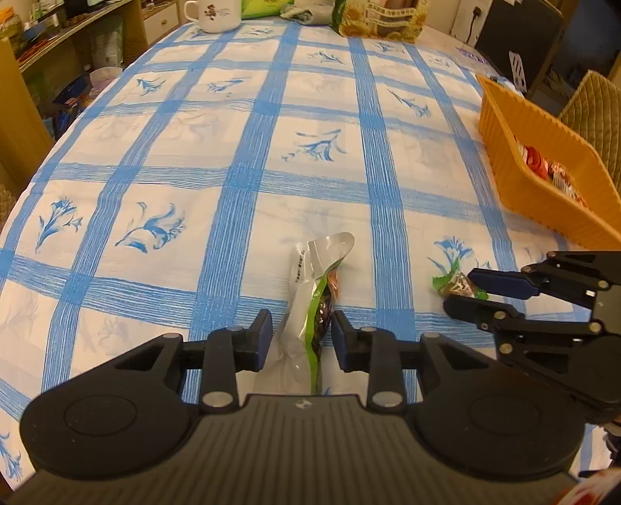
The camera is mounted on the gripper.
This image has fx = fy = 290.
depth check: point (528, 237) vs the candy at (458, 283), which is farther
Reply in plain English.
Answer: Comparing point (528, 237) with the candy at (458, 283), the object at greater depth is point (528, 237).
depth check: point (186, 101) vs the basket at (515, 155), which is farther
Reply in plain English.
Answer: Comparing point (186, 101) with the basket at (515, 155), the object at greater depth is point (186, 101).
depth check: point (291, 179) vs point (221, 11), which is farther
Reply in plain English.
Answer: Comparing point (291, 179) with point (221, 11), the object at greater depth is point (221, 11).
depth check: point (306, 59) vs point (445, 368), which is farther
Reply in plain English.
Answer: Comparing point (306, 59) with point (445, 368), the object at greater depth is point (306, 59).
